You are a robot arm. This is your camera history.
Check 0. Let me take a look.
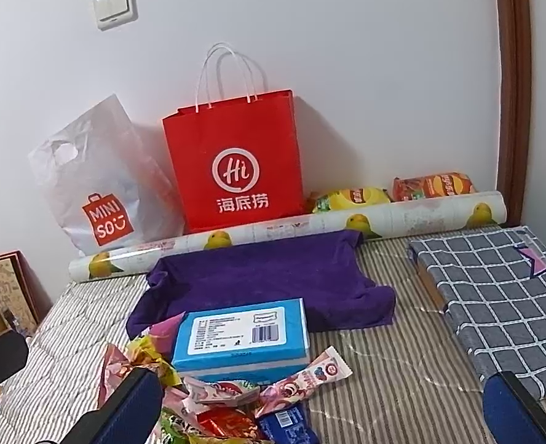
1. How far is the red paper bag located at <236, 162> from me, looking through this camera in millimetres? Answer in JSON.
{"result_mm": 664}
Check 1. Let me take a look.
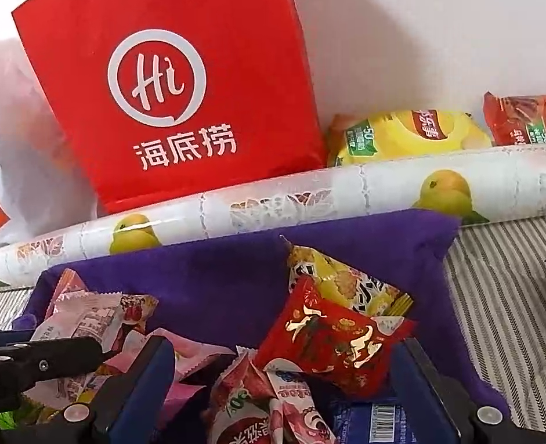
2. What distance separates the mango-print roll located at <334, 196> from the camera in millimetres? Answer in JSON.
{"result_mm": 255}
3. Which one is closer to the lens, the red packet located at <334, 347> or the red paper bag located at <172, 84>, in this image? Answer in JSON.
{"result": "red packet"}
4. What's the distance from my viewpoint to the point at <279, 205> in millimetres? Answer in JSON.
{"result_mm": 260}
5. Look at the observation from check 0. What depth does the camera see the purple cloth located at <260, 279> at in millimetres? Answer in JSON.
{"result_mm": 619}
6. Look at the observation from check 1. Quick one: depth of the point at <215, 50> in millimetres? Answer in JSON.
{"result_mm": 238}
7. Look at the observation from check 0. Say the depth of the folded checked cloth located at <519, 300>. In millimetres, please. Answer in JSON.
{"result_mm": 427}
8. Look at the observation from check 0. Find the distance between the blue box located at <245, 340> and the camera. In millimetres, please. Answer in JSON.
{"result_mm": 410}
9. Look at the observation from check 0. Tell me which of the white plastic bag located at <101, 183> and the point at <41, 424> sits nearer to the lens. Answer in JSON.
{"result": "point at <41, 424>"}
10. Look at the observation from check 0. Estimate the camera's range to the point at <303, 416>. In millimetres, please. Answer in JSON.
{"result_mm": 351}
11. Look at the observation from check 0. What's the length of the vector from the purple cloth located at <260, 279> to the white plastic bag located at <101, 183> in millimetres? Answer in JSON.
{"result_mm": 343}
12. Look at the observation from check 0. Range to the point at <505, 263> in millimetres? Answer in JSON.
{"result_mm": 503}
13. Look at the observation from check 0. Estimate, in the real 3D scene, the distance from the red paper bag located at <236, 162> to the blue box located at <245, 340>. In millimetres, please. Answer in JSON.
{"result_mm": 349}
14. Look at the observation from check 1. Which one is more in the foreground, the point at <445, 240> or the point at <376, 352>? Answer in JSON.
{"result": "point at <376, 352>"}
